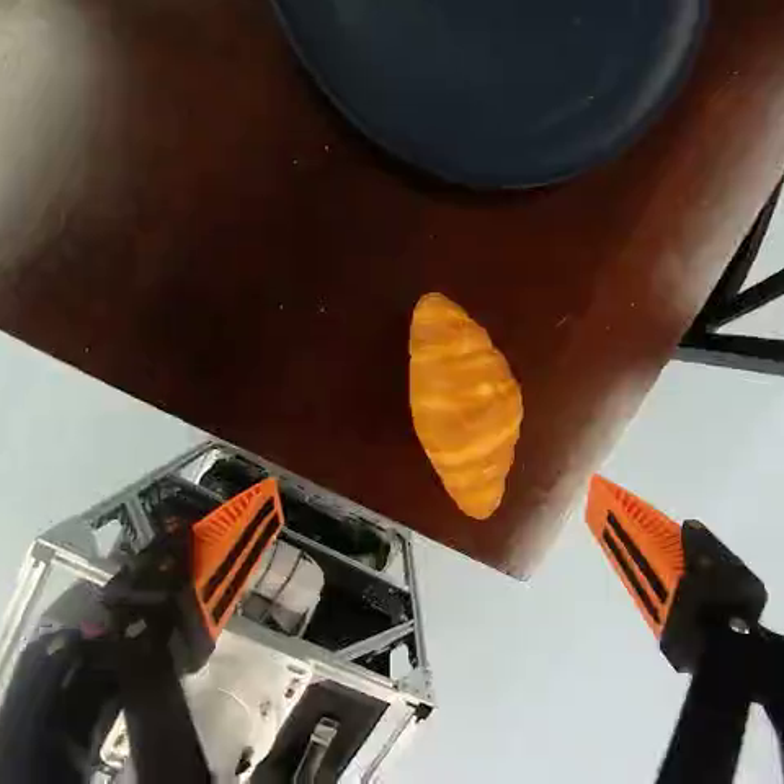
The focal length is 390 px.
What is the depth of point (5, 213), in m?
0.214
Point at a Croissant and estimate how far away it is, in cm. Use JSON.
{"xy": [467, 404], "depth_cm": 22.1}
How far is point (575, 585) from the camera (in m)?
1.157
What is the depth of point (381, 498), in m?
0.271
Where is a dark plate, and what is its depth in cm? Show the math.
Pixel: (492, 93)
Endpoints: (327, 93), (673, 93)
Size in pixels = 673 - 327 = 346 px
Real size: about 20.5 cm
Depth = focal length * real size / size in pixels = 390 * 20.5 / 346 = 23.1 cm
